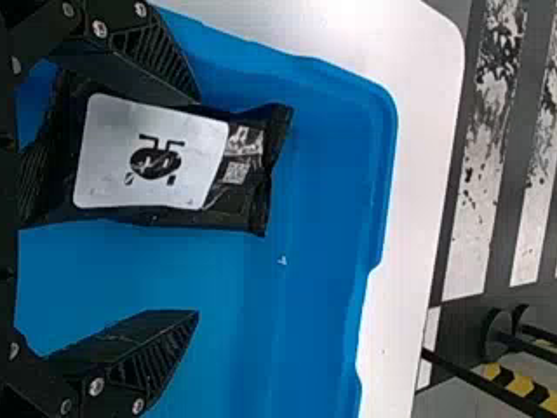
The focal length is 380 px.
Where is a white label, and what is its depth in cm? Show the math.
Position in the image: (154, 147)
Edge pixels: (139, 204), (161, 108)
Size in the image = √((161 − 139)² + (204 − 108)²) = 98 px
Real size ≈ 5.0 cm
Depth = focal length × real size / size in the image = 380 × 5.0 / 98 = 19.4 cm
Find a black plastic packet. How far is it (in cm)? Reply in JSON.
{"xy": [235, 209], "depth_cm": 22.6}
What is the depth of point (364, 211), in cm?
25.4
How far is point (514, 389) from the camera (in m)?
2.092
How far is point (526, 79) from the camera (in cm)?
206.7
